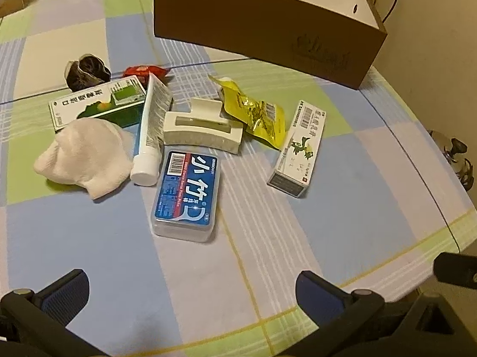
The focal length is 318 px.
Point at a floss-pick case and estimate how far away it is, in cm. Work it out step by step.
Location: (186, 195)
Endpoints: (180, 239), (193, 153)
Size in the image = √((193 − 180)² + (239 − 153)²) = 87 px
True size ≈ 8.4 cm
Depth = focal length × true size / size in the image = 318 × 8.4 / 87 = 30.7 cm
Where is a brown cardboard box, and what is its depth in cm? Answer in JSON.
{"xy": [264, 19], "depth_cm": 38.8}
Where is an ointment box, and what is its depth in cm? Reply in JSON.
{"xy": [297, 148], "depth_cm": 33.0}
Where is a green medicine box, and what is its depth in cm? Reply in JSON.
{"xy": [96, 105], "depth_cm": 33.9}
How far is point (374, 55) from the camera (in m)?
0.38
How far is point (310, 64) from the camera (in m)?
0.43
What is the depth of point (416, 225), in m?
0.32
